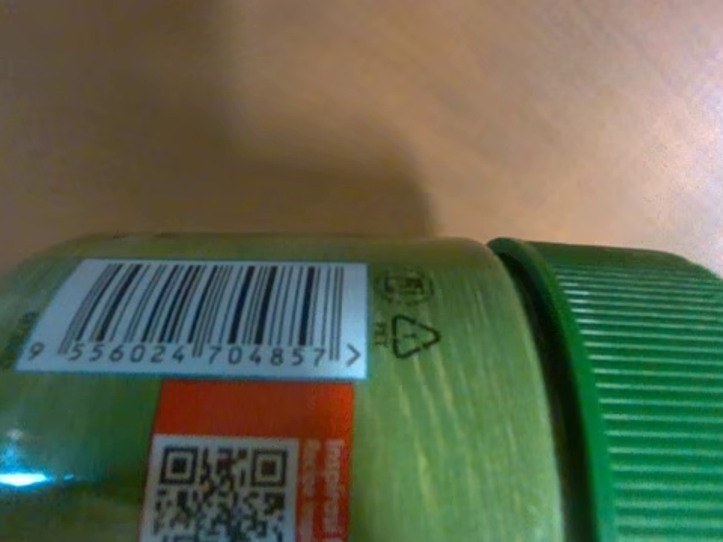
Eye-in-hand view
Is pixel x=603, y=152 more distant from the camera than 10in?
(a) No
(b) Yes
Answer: a
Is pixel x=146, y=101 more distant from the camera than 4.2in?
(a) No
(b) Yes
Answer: b
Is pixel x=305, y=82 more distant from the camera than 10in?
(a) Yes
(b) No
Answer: b
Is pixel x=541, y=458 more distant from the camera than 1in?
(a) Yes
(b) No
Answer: a
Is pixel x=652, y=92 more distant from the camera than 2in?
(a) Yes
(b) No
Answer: a
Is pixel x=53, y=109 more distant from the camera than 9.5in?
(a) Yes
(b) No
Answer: b
